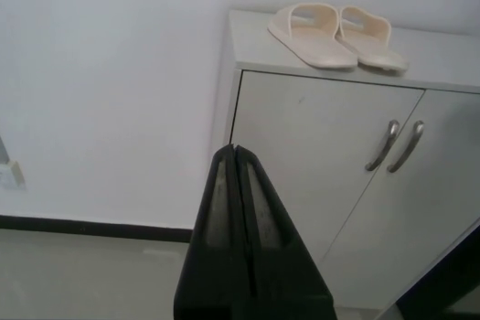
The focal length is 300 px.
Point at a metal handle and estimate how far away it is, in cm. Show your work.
Pixel: (390, 135)
Edge pixels: (371, 170), (397, 122)
Span in pixels = √((397 − 371)² + (170 − 122)²) = 55 px
Actual span ≈ 7.7 cm
Distance from the camera = focal length × actual span ÷ span in pixels = 300 × 7.7 ÷ 55 = 42.0 cm
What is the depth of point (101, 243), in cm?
91.3
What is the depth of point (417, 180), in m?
0.46
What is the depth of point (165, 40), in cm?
58.0
